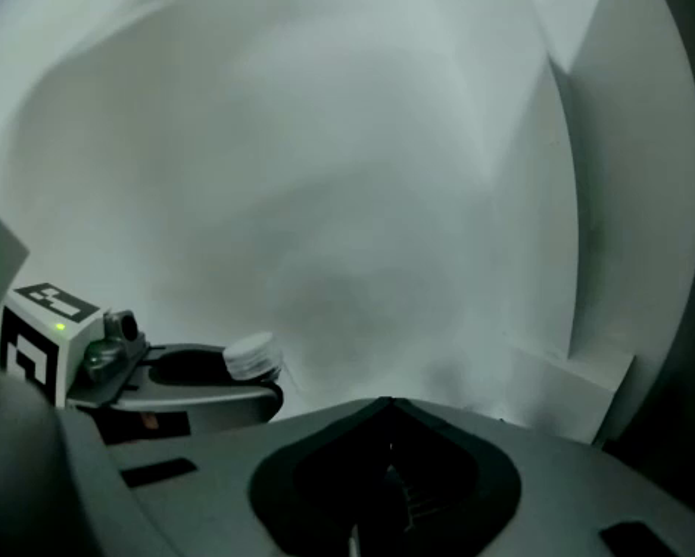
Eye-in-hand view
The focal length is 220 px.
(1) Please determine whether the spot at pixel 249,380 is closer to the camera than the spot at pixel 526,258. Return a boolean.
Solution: True
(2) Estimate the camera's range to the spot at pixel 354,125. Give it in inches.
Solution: ~10 inches.
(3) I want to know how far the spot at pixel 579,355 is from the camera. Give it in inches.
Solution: ~10 inches.
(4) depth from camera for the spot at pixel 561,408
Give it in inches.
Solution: ~10 inches.
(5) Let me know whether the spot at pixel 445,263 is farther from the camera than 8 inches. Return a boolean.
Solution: True
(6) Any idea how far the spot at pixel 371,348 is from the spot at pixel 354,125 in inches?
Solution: ~12 inches.
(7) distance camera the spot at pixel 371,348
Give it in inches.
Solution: ~13 inches.
